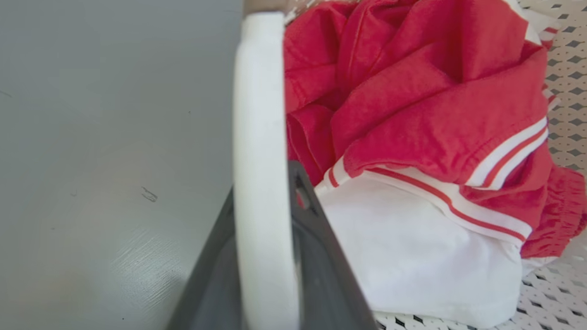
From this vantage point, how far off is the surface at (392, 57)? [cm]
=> 16.2 centimetres
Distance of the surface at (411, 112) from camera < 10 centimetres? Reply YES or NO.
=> NO
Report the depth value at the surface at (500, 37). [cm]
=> 15.1 centimetres
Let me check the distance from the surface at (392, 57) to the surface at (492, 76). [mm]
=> 46 millimetres
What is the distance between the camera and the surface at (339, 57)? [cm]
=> 16.5 centimetres
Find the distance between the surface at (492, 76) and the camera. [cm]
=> 15.0 centimetres
